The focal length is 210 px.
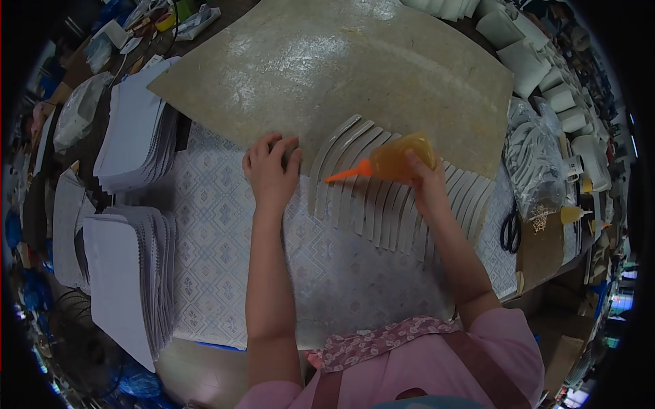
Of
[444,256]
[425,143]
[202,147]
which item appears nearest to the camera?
[425,143]

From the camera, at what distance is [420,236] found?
0.380 metres

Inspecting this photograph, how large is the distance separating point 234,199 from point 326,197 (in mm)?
170

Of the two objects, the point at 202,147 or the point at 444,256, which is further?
the point at 202,147

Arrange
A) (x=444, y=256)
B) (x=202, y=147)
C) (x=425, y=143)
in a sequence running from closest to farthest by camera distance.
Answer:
(x=425, y=143), (x=444, y=256), (x=202, y=147)

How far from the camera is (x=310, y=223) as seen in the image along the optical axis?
1.222 feet

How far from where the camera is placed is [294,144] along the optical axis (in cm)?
37.2

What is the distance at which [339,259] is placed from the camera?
0.372m

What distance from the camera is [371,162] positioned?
1.074 ft

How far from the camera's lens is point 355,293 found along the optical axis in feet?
1.198

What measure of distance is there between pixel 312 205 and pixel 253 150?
0.145m

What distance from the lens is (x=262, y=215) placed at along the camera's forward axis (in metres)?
0.319

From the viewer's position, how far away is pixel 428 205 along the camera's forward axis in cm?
30.1

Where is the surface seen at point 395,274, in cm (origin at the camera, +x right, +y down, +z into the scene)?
(13.8, 12.1, 37.1)

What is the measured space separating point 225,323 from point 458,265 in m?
0.463

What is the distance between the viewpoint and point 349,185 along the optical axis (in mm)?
376

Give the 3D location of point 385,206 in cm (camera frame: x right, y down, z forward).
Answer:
(11.6, -1.0, 37.7)

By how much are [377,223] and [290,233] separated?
0.159 m

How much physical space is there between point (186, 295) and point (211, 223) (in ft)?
0.545

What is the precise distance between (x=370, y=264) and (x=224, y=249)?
0.902 ft

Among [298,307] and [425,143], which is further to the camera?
[298,307]

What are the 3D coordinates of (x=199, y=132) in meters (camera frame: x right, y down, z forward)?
(-0.263, -0.169, 0.371)

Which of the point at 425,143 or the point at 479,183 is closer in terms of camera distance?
the point at 425,143
